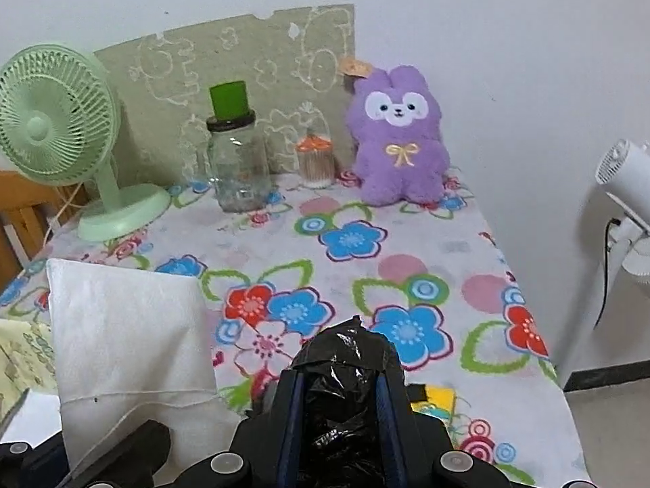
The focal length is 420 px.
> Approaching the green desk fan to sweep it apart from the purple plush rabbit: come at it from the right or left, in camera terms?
right
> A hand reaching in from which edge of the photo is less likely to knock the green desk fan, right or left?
right
